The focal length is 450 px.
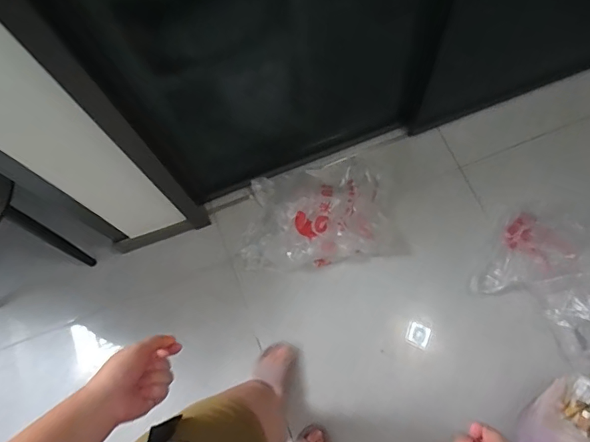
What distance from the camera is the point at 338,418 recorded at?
4.053ft

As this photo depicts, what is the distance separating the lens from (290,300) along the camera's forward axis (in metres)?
1.344

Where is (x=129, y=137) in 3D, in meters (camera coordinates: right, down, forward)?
(-0.385, -0.197, 1.082)

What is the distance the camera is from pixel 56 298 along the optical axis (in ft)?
4.781

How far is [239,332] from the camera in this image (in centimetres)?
139.4

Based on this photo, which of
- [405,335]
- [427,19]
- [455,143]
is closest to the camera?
[427,19]

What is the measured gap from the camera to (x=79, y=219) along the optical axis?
1369 millimetres

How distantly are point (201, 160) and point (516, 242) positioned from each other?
0.970m

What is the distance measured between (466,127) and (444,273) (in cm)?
50.0

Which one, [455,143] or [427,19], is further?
[455,143]

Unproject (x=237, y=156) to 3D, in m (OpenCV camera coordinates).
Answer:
(-0.178, -0.202, 1.429)

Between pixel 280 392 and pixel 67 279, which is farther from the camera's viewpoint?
pixel 67 279

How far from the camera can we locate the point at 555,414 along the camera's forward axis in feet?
3.367

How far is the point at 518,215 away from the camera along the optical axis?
1.317m

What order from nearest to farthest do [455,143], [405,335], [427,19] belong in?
[427,19], [405,335], [455,143]

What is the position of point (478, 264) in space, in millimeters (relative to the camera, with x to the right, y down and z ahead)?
(555, 132, 1339)

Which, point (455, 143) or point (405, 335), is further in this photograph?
point (455, 143)

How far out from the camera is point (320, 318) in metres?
1.337

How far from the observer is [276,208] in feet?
4.343

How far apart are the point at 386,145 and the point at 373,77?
240 mm

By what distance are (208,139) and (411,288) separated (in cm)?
75.1

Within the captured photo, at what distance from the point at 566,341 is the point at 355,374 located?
591mm

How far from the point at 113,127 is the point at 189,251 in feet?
1.791
